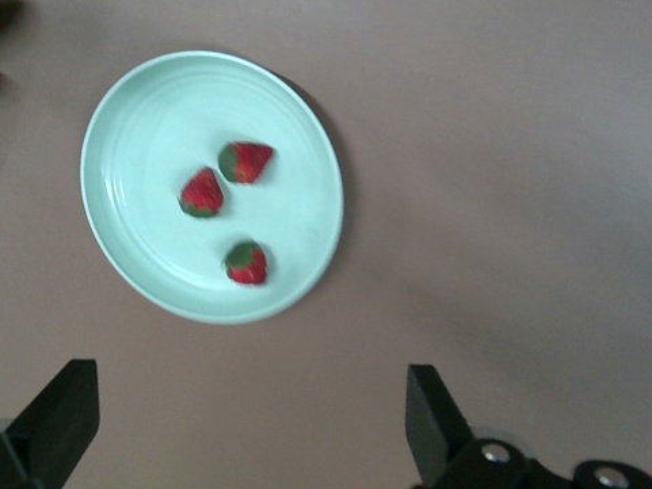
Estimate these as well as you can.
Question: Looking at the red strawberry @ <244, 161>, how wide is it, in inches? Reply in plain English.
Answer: Around 1.3 in, I'd say.

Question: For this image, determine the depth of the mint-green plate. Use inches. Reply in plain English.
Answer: Roughly 15.4 in.

